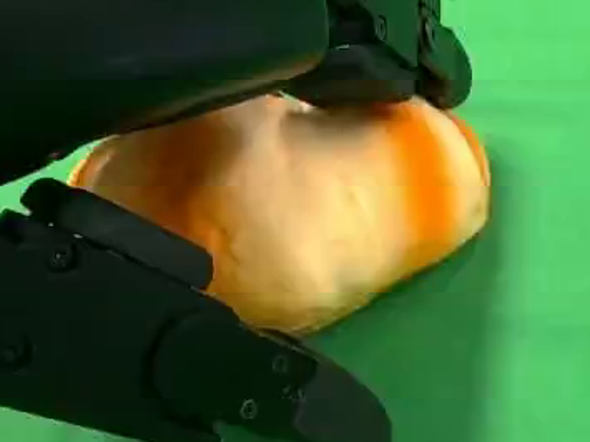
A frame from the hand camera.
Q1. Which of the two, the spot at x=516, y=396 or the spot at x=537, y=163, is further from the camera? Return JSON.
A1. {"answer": "spot at x=537, y=163"}

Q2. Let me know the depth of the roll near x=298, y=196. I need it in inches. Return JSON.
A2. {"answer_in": 5.5}

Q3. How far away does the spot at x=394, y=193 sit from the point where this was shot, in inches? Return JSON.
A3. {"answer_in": 5.8}

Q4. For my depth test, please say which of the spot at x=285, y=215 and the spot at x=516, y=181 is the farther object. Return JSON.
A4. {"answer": "spot at x=516, y=181"}

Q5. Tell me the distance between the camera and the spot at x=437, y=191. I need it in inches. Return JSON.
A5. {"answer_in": 6.0}

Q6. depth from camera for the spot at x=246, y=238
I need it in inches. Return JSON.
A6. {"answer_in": 5.4}

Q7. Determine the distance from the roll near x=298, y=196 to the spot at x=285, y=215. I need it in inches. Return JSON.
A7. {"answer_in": 0.2}

